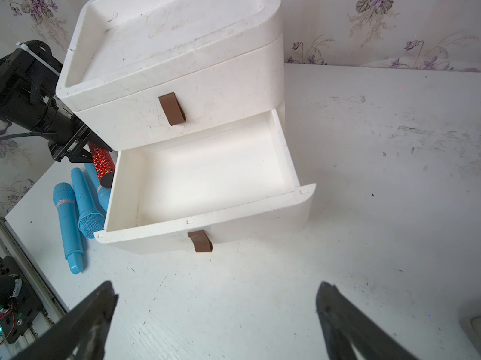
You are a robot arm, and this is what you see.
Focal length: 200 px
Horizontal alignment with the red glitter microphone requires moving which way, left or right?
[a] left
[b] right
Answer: a
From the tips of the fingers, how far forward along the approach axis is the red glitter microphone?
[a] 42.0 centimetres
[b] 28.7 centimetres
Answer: b
